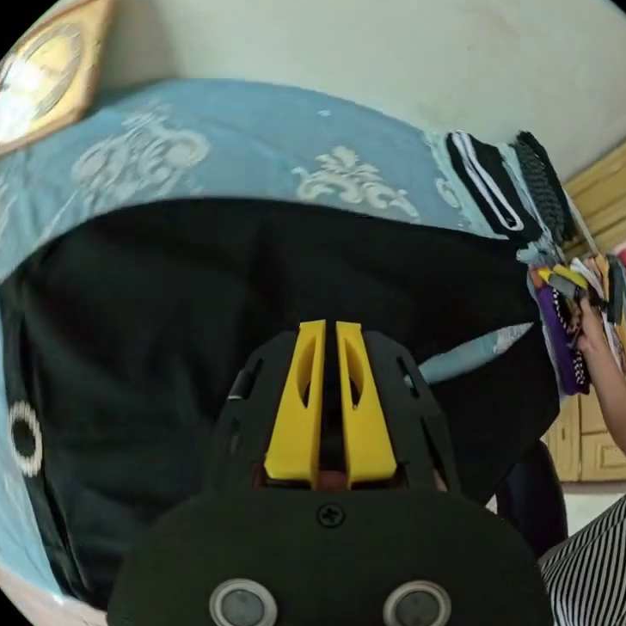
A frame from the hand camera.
Point [291, 187] from point [363, 179], distance, in centimeters?
19.1
Point [131, 204] from point [210, 215], distance, in centimeters?
15.9
Point [463, 200] from point [429, 300], distance, in centimeters?
48.7
Estimate the camera's range to point [429, 300]. In centimeters, please.
43.7
Is the distance from the camera to point [291, 187] greater than the distance to point [210, 215]? (Y/N)
Y.
